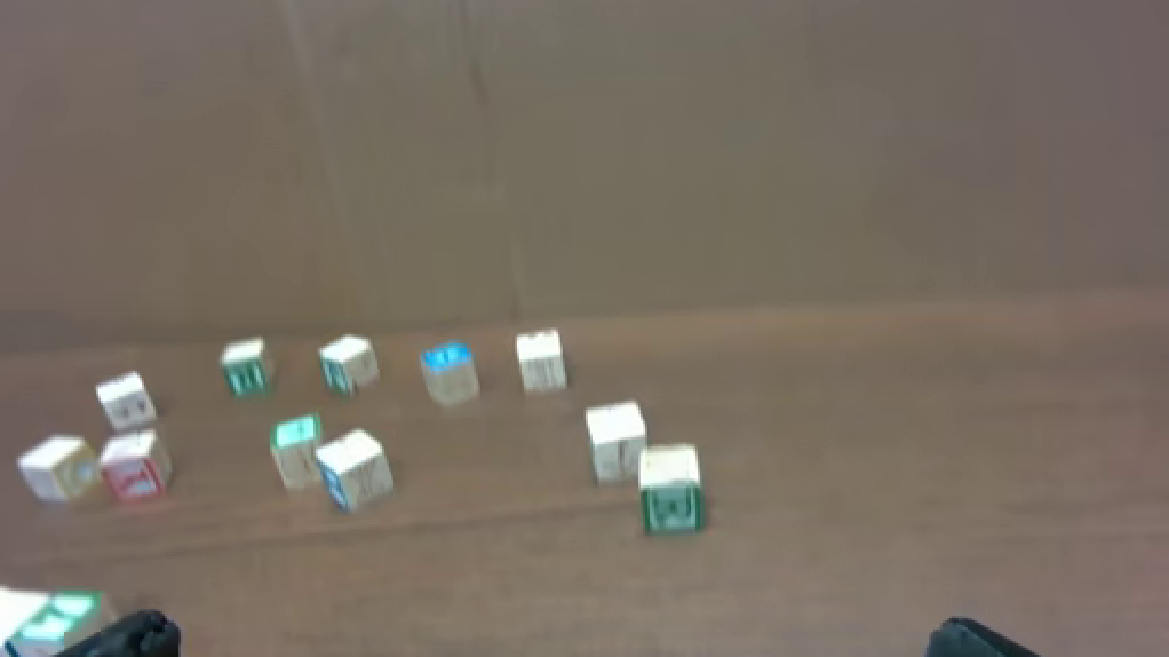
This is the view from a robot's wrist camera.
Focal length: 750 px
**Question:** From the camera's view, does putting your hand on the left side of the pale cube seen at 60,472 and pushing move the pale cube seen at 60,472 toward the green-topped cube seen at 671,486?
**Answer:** Yes.

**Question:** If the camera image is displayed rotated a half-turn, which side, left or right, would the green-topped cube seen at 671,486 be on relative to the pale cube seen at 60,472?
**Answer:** Left.

